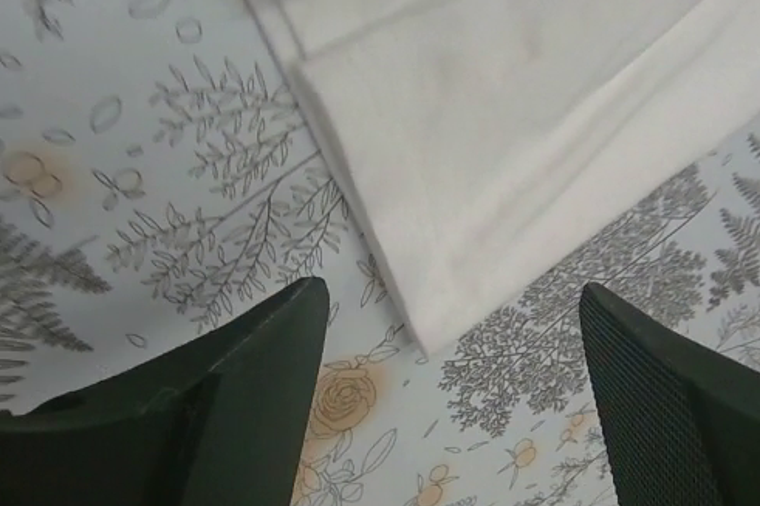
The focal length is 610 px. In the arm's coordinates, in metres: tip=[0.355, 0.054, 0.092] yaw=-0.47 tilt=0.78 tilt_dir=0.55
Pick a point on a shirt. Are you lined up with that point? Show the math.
Shirt: at (437, 325)
Where the gripper would land if it went straight down: (361, 235)
Error right in the picture ≈ 0.029 m
Error up in the picture ≈ -0.039 m
Picture right, in the arm's axes = (cos(yaw), sin(yaw)) = (cos(-0.47), sin(-0.47)) = (0.892, -0.453)
Picture up, in the arm's axes = (-sin(yaw), cos(yaw)) = (0.453, 0.892)
Move = error right * picture right + error up * picture up = 0.029 * (0.892, -0.453) + (-0.039) * (0.453, 0.892) = (0.008, -0.048) m
Goal = tip + move = (0.355, 0.054) + (0.008, -0.048) = (0.363, 0.006) m
Distance to move = sqrt(0.008^2 + (-0.048)^2) = 0.049 m
Lined up (within 0.02 m)? 0.049 >= 0.02, so no
